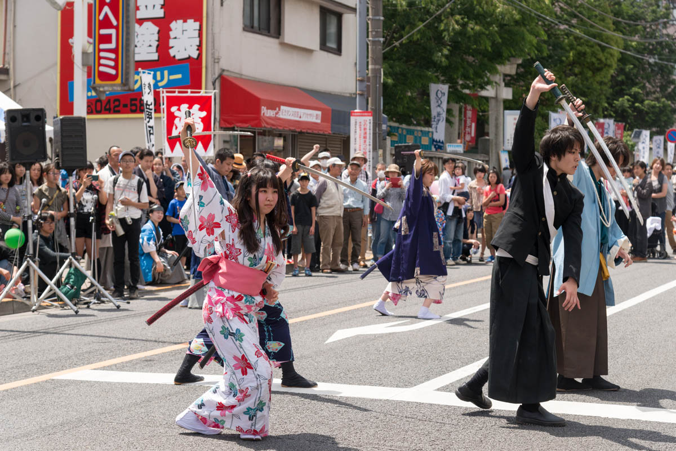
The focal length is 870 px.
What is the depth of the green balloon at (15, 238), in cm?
1041.4
